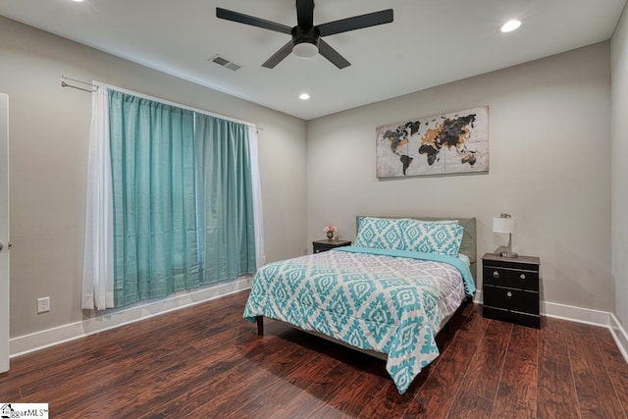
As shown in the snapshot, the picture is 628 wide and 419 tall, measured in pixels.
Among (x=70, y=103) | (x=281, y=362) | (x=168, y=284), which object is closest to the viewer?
(x=281, y=362)

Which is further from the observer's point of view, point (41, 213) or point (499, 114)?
point (499, 114)

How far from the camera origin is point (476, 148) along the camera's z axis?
3633 millimetres

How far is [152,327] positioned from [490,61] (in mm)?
4667

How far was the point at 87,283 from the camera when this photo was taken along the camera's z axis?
2.87 metres

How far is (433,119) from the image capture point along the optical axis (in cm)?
395

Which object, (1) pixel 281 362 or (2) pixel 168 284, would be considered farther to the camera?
(2) pixel 168 284

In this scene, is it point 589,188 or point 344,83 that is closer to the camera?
point 589,188

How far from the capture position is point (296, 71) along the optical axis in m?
3.47

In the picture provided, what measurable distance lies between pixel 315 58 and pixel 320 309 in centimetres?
257

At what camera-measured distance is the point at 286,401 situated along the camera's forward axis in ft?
6.12

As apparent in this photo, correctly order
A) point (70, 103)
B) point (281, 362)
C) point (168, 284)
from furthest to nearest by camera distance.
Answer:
point (168, 284)
point (70, 103)
point (281, 362)

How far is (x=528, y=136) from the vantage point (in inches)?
131

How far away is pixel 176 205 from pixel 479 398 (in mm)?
3395

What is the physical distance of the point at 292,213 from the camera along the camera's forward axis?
519 cm

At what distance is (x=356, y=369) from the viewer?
2223 mm

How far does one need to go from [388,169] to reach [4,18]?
170 inches

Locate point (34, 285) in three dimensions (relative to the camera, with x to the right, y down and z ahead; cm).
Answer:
(-248, 67, 261)

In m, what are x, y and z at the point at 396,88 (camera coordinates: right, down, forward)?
(1.14, -1.65, 4.03)

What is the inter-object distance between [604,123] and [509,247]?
1528 millimetres

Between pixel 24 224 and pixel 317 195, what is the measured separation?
3.81 m

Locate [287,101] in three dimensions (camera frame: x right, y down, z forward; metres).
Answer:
(-0.40, -1.64, 4.48)

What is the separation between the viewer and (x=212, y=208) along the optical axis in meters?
3.91
